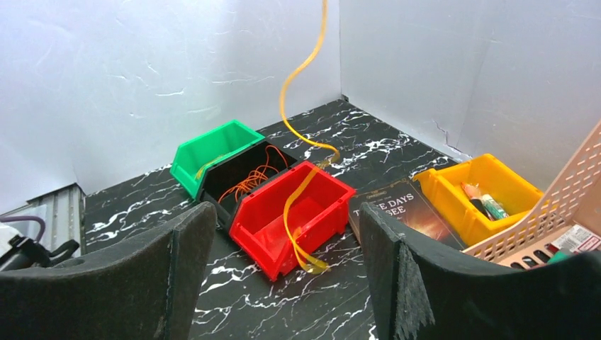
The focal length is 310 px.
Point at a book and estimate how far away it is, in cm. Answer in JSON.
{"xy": [399, 198], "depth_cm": 55.7}
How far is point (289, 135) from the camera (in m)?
0.784
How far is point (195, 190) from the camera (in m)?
0.580
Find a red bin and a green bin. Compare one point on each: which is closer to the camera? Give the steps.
Red bin: at (272, 256), depth ≈ 44.3 cm
Green bin: at (217, 144), depth ≈ 69.3 cm
Compare the depths: 44.3 < 69.3
Closer: red bin
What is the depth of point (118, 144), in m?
0.696
